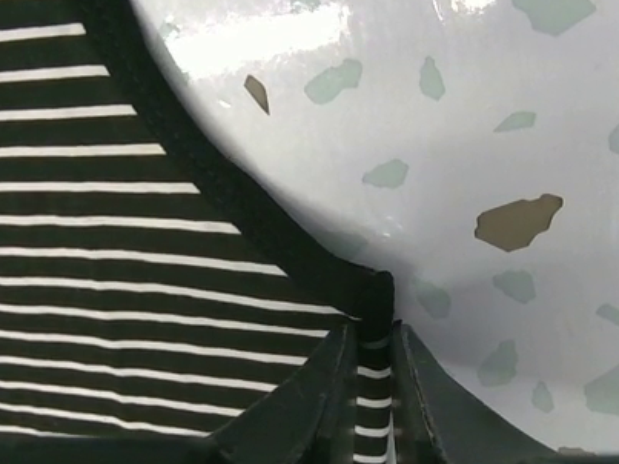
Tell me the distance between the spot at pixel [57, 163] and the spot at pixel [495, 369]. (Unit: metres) 0.123m
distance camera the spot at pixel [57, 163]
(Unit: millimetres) Close to 164mm.
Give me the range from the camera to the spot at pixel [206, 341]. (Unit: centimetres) Its depth is about 16.7cm.
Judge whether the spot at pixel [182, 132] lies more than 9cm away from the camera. Yes.
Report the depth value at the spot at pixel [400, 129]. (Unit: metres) I'd estimate 0.132m.
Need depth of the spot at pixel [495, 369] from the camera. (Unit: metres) I'd estimate 0.143m.
